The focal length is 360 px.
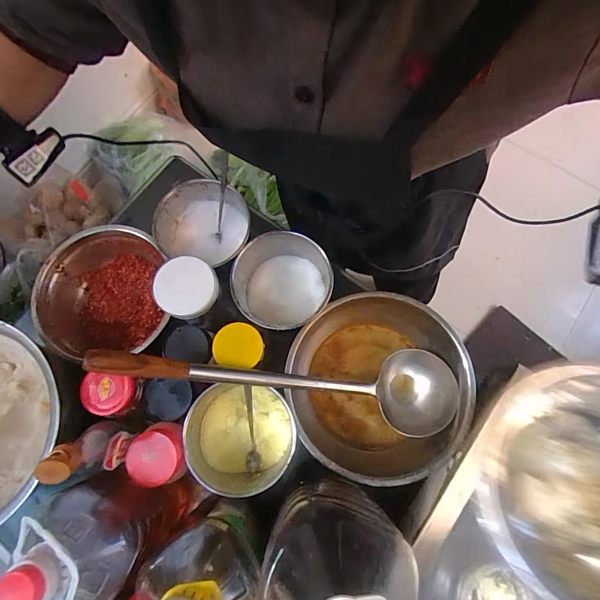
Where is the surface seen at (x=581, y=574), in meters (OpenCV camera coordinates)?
(0.224, 0.218, 0.289)

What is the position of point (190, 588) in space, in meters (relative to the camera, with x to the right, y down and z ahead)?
(-0.110, 0.289, 0.365)

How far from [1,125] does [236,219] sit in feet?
1.071

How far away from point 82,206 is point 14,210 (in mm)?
194

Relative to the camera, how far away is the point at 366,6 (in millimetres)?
199

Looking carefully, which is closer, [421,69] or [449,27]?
[449,27]

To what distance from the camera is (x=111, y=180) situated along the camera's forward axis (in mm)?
1406

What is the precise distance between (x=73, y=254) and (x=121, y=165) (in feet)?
2.827

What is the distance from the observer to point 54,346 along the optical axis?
58.5 centimetres

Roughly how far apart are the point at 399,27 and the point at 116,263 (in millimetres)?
615

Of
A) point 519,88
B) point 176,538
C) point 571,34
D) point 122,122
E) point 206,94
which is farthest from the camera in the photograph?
point 122,122

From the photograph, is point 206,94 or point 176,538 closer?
point 206,94

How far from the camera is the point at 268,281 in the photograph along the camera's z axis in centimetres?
65.0

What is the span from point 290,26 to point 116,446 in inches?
20.37

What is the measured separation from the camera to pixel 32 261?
3.521ft

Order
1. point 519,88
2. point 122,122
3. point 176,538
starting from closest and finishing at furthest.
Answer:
point 519,88 → point 176,538 → point 122,122

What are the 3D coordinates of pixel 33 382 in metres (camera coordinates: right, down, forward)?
(-0.435, 0.135, 0.596)

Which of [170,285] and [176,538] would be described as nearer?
[176,538]

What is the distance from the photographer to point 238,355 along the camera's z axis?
1.711 feet

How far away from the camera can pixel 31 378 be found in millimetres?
596

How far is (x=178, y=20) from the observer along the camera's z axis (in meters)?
0.260

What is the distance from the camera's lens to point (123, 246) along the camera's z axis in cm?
65.5

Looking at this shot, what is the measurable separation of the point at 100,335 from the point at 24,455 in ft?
0.696
